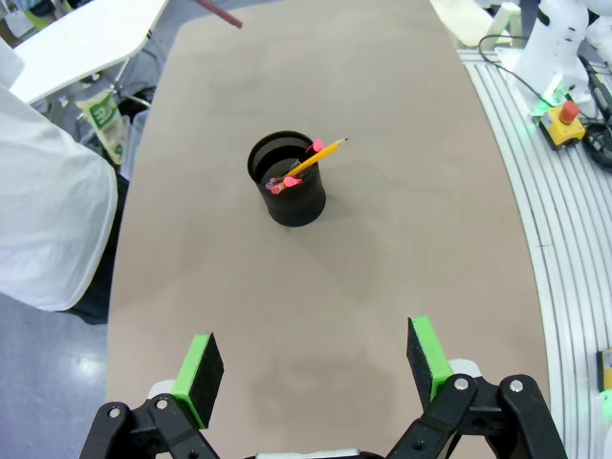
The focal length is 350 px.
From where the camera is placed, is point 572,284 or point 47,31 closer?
point 572,284

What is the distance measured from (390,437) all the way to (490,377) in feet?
0.46

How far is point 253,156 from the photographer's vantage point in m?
0.40

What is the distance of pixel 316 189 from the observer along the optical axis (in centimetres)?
41.5

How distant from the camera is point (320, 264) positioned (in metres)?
0.44

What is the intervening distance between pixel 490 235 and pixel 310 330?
26.7 cm

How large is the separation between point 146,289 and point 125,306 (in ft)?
0.14

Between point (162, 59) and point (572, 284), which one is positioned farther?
point (162, 59)

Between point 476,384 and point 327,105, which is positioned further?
point 327,105

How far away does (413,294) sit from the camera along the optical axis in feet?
1.34

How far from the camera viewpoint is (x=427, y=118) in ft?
1.65

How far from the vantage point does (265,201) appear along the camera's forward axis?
0.44 metres

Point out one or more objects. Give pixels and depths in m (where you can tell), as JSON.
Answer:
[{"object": "black mesh pen holder", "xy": [288, 181]}, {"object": "yellow pencil", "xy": [322, 154], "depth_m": 0.355}]

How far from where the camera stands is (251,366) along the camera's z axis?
402 millimetres

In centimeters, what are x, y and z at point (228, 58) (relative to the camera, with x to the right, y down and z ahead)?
(-15.8, -36.1, 62.0)

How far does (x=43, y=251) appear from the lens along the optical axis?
1.586 feet

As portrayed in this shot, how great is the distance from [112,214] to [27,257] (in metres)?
0.22

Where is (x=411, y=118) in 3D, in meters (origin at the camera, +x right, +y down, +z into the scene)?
(0.165, -0.190, 0.507)
